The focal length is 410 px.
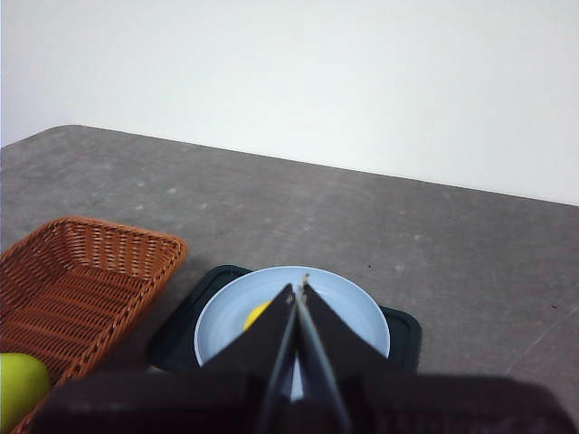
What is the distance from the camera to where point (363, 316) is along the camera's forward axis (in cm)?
45.3

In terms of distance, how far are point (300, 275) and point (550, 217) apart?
45.5cm

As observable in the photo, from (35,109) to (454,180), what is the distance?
97.9 centimetres

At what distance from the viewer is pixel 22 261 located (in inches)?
18.44

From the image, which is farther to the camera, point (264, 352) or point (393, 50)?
point (393, 50)

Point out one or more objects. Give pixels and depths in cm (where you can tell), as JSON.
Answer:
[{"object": "lemon", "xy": [257, 315]}, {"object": "plate", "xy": [357, 311], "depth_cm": 46.0}]

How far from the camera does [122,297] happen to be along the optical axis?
0.48m

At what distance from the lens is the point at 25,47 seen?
36.07 inches

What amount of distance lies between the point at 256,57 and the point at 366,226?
0.38 m

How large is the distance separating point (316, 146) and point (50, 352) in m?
0.57

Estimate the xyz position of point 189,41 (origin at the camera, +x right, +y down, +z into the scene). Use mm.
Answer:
(-207, -337, 791)

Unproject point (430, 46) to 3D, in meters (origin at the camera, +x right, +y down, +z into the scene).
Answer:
(0.214, -0.272, 0.659)

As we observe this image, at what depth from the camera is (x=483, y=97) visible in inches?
26.43

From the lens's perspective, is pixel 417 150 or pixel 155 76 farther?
pixel 155 76

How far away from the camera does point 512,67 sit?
0.64 meters

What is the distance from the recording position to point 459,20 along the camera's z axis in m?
0.63

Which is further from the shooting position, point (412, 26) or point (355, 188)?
point (355, 188)

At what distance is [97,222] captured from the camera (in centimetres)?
51.4
